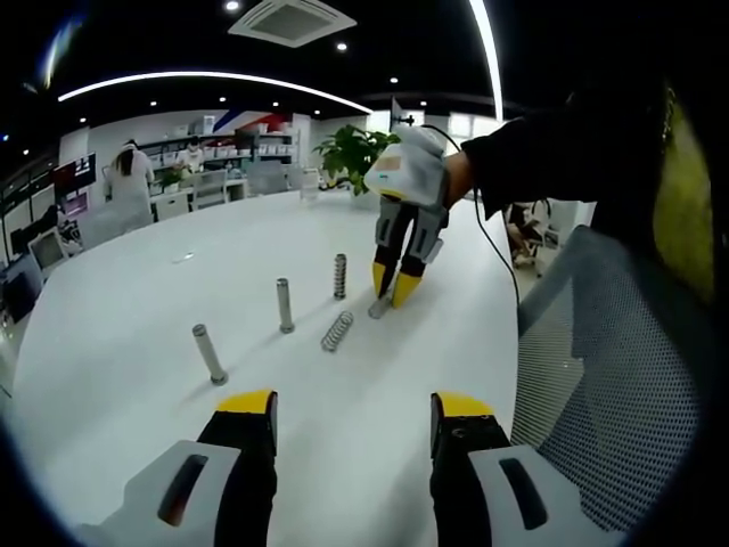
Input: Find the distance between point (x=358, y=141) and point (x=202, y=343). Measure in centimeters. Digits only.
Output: 81.9
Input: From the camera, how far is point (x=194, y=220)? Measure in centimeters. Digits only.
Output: 71.1
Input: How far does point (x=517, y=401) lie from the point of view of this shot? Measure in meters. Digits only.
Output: 0.175
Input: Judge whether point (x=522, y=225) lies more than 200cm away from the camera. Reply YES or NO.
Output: YES.
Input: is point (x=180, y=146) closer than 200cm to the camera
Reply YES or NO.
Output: NO.
